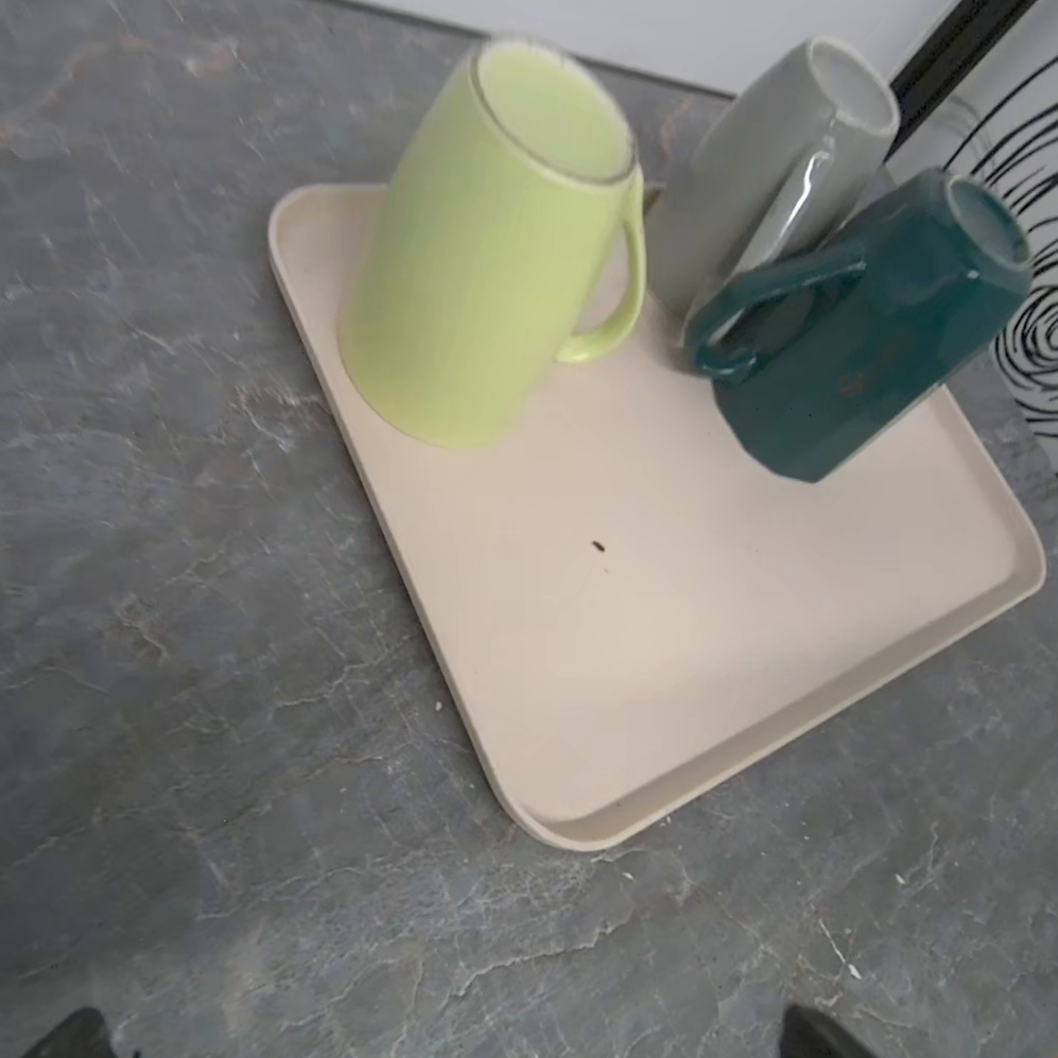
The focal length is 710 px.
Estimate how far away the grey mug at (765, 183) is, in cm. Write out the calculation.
Real span ~ 6.9 cm
Endpoints: (713, 125), (814, 238)
Span in pixels = sqrt((814 - 713)**2 + (238 - 125)**2) = 152 px
Depth = focal length * real span / span in pixels = 710 * 6.9 / 152 = 32.2 cm
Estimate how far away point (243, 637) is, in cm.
23.1
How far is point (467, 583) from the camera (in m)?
0.27
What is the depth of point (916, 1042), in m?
0.28
